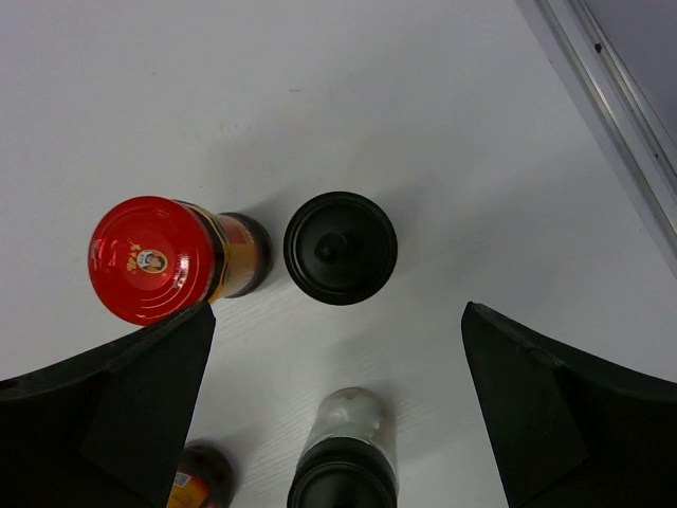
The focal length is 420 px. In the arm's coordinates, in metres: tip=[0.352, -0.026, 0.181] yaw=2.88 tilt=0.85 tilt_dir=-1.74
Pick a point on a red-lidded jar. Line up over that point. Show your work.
Red-lidded jar: at (165, 254)
Spot straight below the gripper: (352, 290)
Gap right in the image ≈ -0.089 m
Gap up in the image ≈ 0.020 m
Image right, in the arm's axes = (cos(yaw), sin(yaw)) = (cos(2.88), sin(2.88)) = (-0.966, 0.259)
Image up, in the arm's axes = (-sin(yaw), cos(yaw)) = (-0.259, -0.966)
Move = gap right × image right + gap up × image up = -0.089 × (-0.966, 0.259) + 0.020 × (-0.259, -0.966) = (0.081, -0.042) m
Goal = tip + move = (0.352, -0.026) + (0.081, -0.042) = (0.433, -0.068) m
Length of the move = √(0.081² + (-0.042)²) = 0.091 m
Already lined up (within 0.02 m)? 0.091 ≥ 0.02, so no
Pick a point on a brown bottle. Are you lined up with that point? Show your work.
Brown bottle: at (205, 476)
Spot straight below the gripper: (352, 290)
Gap right in the image ≈ -0.116 m
Gap up in the image ≈ -0.148 m
Image right, in the arm's axes = (cos(yaw), sin(yaw)) = (cos(2.88), sin(2.88)) = (-0.966, 0.259)
Image up, in the arm's axes = (-sin(yaw), cos(yaw)) = (-0.259, -0.966)
Move = gap right × image right + gap up × image up = -0.116 × (-0.966, 0.259) + (-0.148) × (-0.259, -0.966) = (0.150, 0.113) m
Goal = tip + move = (0.352, -0.026) + (0.150, 0.113) = (0.502, 0.087) m
Length of the move = √(0.150² + 0.113²) = 0.188 m
Lined up (within 0.02 m)? 0.188 ≥ 0.02, so no
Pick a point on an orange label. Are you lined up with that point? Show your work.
Orange label: at (188, 491)
Spot straight below the gripper: (352, 290)
Gap right in the image ≈ -0.120 m
Gap up in the image ≈ -0.148 m
Image right, in the arm's axes = (cos(yaw), sin(yaw)) = (cos(2.88), sin(2.88)) = (-0.966, 0.259)
Image up, in the arm's axes = (-sin(yaw), cos(yaw)) = (-0.259, -0.966)
Move = gap right × image right + gap up × image up = -0.120 × (-0.966, 0.259) + (-0.148) × (-0.259, -0.966) = (0.154, 0.112) m
Goal = tip + move = (0.352, -0.026) + (0.154, 0.112) = (0.506, 0.086) m
Length of the move = √(0.154² + 0.112²) = 0.190 m
Lined up (within 0.02 m)? 0.190 ≥ 0.02, so no
